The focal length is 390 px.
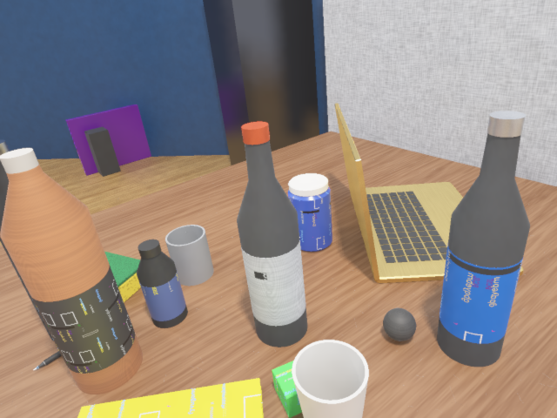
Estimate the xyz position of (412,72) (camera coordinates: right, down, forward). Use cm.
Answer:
(36.0, -36.5, 103.6)

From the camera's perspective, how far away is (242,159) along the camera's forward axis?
9.022ft

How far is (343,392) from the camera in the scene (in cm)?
40.8

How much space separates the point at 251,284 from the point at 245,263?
3.1 cm

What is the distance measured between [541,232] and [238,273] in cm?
55.8

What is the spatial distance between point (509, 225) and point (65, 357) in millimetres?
524

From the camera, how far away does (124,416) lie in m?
0.45

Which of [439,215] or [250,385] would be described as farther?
[439,215]

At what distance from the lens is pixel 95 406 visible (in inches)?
18.22

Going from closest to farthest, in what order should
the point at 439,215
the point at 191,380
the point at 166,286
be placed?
the point at 191,380 < the point at 166,286 < the point at 439,215

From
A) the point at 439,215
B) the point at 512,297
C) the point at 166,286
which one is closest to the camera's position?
the point at 512,297

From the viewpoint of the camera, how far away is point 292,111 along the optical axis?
8.765ft

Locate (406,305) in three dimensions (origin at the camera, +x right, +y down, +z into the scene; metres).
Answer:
(0.191, 0.144, 0.579)

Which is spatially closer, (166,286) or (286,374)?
(286,374)

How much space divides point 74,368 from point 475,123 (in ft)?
3.16

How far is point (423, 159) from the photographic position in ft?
3.48

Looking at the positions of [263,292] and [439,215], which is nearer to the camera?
[263,292]

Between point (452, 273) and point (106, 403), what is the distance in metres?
0.44

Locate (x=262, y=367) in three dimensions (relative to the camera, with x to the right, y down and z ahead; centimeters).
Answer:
(-2.1, 20.7, 50.7)

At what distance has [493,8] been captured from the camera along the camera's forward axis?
32.61 inches

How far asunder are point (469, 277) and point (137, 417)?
406 mm

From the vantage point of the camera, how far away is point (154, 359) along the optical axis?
0.54 meters

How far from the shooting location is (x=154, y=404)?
0.46m
